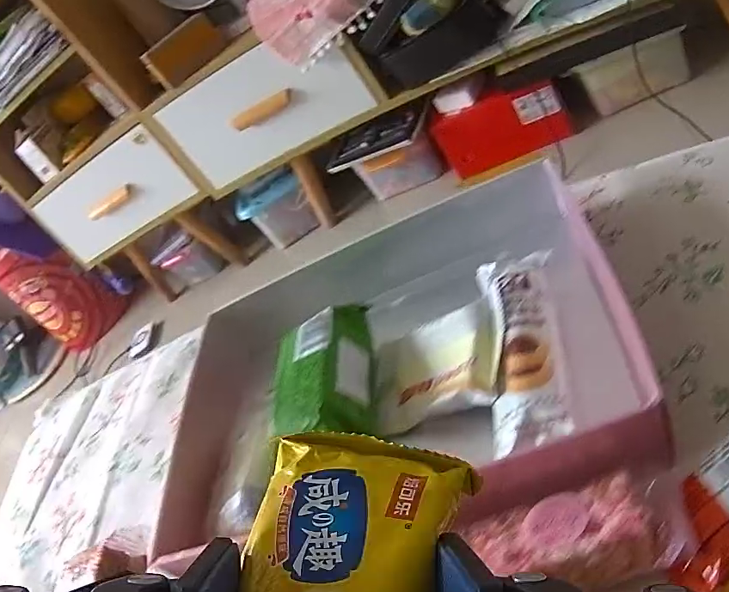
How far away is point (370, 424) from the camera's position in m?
0.31

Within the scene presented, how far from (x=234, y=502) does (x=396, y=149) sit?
86.2cm

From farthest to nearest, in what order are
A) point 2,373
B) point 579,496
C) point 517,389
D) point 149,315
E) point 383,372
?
1. point 2,373
2. point 149,315
3. point 383,372
4. point 517,389
5. point 579,496

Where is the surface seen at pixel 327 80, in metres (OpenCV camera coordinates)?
(-0.059, -0.361, 1.026)

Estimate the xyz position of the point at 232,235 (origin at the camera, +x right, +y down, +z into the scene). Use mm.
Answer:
(-279, -132, 1349)

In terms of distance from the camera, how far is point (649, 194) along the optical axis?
0.36 m

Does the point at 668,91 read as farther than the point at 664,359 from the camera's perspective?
Yes

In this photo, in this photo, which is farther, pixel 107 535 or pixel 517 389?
pixel 107 535

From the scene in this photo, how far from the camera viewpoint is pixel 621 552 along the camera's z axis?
7.86 inches

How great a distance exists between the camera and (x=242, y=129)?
109.4 cm

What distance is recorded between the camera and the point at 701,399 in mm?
249

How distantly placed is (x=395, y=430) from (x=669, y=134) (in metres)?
0.82

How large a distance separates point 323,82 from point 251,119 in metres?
0.14

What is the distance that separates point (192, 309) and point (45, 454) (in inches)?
33.33

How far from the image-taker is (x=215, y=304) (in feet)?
4.32

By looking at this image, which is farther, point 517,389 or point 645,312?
point 645,312

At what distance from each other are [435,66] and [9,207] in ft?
3.17

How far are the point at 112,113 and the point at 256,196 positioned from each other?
369 millimetres

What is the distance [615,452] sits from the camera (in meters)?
0.23

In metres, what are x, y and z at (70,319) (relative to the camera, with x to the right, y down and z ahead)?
(-0.736, 0.041, 1.498)

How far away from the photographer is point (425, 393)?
31.4 centimetres

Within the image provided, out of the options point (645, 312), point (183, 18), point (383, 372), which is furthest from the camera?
point (183, 18)

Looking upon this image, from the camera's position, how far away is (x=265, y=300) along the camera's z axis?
42.3 centimetres
